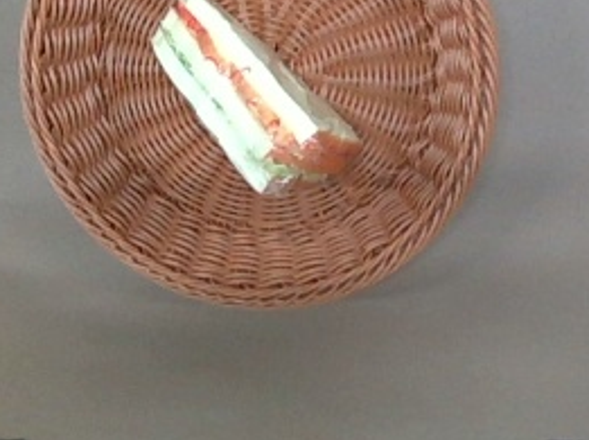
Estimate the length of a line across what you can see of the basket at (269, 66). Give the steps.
Physical span ≈ 29.1 cm
Endpoints: (21, 66), (497, 66)
Apparent span = 497 - 21 = 476 px
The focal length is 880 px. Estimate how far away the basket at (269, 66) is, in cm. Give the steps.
Depth = focal length · physical span / apparent span = 880 · 29.1 / 476 = 53.8 cm
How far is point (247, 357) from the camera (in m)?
0.634
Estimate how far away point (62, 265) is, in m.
0.621
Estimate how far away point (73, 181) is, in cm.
55.4
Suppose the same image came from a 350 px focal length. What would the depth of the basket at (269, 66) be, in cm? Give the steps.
Depth = focal length · physical span / apparent span = 350 · 29.1 / 476 = 21.4 cm
